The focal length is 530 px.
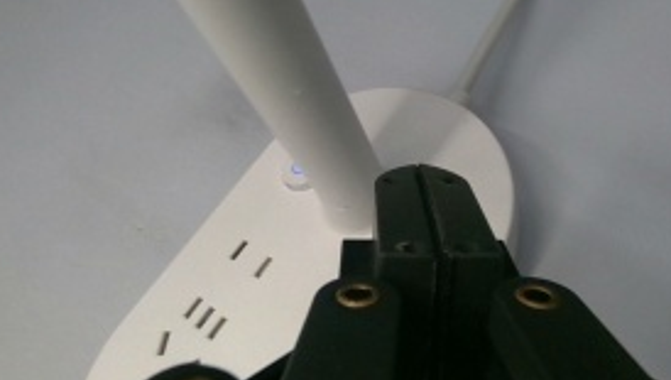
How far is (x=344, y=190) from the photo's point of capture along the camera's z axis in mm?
156

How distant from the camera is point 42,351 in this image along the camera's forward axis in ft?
0.763

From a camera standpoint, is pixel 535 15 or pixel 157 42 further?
pixel 157 42

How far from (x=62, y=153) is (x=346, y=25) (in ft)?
0.548

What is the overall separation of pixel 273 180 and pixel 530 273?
0.317 feet

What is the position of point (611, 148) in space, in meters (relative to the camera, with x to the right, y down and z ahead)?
(0.103, -0.015, 0.192)

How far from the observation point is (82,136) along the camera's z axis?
11.58 inches

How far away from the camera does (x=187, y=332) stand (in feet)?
0.586

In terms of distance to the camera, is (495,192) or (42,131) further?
(42,131)

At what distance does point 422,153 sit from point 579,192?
0.060m

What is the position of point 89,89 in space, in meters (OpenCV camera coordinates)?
(-0.142, -0.059, 0.313)

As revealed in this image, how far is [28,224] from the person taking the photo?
10.78 inches

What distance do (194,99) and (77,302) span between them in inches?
4.38

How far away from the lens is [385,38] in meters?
0.256

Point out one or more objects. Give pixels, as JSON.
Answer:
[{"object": "small lit button", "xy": [297, 170]}]

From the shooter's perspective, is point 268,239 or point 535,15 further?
point 535,15

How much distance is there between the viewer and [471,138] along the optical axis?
0.590 feet

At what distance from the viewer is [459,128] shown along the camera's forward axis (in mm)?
183
